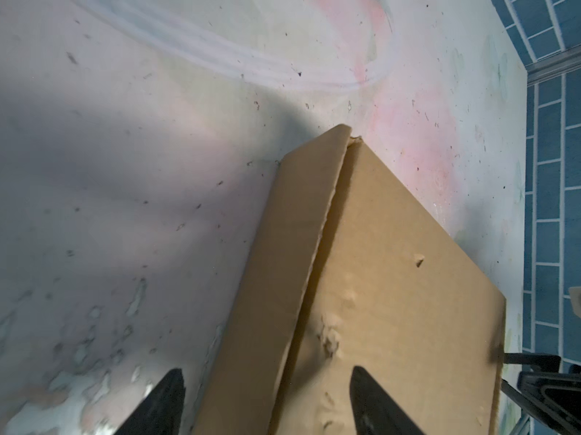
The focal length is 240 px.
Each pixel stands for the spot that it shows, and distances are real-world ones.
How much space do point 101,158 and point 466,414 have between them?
296mm

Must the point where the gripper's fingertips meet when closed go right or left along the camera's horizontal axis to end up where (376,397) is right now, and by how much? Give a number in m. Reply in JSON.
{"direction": "right", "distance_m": 0.037}

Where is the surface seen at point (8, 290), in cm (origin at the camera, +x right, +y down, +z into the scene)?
(-10.3, 2.4, 7.6)

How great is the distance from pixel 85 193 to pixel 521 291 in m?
0.778

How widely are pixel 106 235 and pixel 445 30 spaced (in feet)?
1.387

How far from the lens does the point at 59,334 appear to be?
0.084 metres

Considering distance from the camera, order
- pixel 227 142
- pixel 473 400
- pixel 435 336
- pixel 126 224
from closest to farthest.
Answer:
pixel 126 224, pixel 227 142, pixel 435 336, pixel 473 400

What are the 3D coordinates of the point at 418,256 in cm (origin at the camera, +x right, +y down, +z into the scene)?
(7.7, 2.4, 15.8)

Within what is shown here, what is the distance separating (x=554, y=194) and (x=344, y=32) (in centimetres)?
70.3

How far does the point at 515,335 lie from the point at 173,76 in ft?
2.420

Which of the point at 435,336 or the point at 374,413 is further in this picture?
the point at 435,336

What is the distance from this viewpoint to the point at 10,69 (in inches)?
3.26

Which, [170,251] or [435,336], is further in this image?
[435,336]

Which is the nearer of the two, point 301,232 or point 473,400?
point 301,232

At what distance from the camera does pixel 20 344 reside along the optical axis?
7.6 cm

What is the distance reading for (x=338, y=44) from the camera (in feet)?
0.676

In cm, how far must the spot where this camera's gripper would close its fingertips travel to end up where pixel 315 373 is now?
2.3

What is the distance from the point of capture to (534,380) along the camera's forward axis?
0.220 metres

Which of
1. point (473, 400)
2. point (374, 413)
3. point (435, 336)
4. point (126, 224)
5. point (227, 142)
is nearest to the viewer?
point (374, 413)

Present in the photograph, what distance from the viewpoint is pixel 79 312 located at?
89mm

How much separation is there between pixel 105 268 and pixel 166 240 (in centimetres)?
2.8

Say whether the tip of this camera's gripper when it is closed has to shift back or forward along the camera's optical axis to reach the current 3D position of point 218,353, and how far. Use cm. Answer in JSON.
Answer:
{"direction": "forward", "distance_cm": 3.4}

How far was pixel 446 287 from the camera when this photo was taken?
182 mm

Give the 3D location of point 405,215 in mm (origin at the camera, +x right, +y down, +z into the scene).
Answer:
(65, 0, 150)

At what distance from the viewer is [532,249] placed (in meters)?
0.645

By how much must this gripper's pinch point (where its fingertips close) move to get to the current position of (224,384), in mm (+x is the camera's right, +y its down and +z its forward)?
(-21, 17, 21)

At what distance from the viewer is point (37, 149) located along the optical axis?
8.5 centimetres
